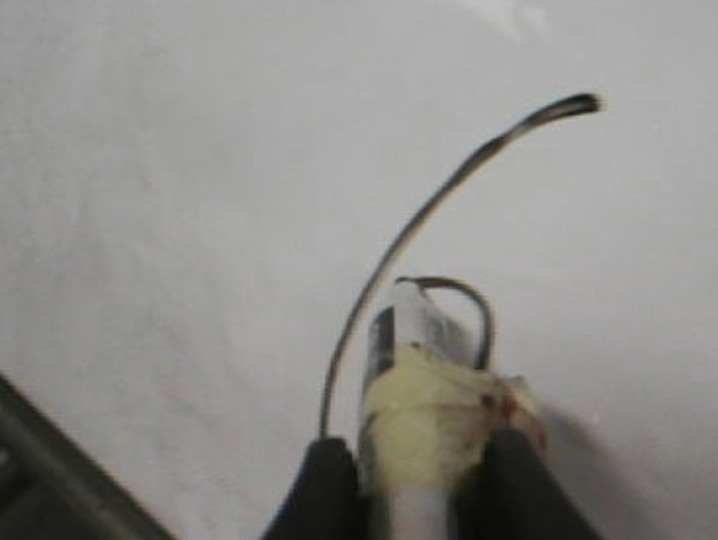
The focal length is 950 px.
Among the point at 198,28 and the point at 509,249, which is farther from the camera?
the point at 198,28

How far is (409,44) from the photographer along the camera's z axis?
0.192 metres

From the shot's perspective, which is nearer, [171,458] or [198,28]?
[198,28]

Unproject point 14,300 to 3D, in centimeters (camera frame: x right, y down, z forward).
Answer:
(-10.6, 0.9, 30.7)

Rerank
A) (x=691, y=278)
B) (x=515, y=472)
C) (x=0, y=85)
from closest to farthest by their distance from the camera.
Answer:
(x=515, y=472) < (x=691, y=278) < (x=0, y=85)

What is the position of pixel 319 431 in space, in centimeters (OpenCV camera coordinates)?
(-0.9, 3.7, 22.4)

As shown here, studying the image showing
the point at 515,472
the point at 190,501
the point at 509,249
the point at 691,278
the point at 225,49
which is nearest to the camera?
the point at 515,472

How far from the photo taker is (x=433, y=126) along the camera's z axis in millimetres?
191

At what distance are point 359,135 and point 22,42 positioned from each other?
5.14 inches

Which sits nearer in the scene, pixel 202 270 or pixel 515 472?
pixel 515 472

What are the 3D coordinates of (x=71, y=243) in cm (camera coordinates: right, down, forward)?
(-8.2, -0.8, 28.1)

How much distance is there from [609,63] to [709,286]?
0.138 ft

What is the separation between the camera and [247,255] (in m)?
0.232

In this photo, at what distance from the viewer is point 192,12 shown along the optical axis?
234mm

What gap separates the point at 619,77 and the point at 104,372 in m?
0.176

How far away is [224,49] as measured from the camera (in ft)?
0.749

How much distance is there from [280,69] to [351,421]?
81mm

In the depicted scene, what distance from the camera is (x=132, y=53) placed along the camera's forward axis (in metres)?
0.251

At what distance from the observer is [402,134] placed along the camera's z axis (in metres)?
0.196

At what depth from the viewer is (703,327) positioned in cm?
15.9

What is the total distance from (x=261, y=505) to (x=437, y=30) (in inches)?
4.93

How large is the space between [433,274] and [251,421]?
0.231ft

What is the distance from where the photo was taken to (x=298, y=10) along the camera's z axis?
0.211 m
